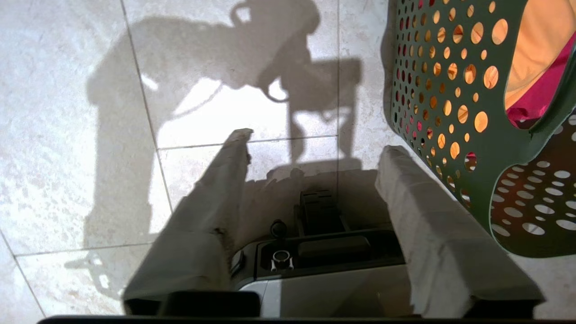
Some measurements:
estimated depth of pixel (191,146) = 21.2 in.
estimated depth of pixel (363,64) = 20.9 in.
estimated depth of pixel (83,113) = 19.4 in.
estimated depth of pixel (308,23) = 19.5 in.
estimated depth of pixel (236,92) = 20.4 in.
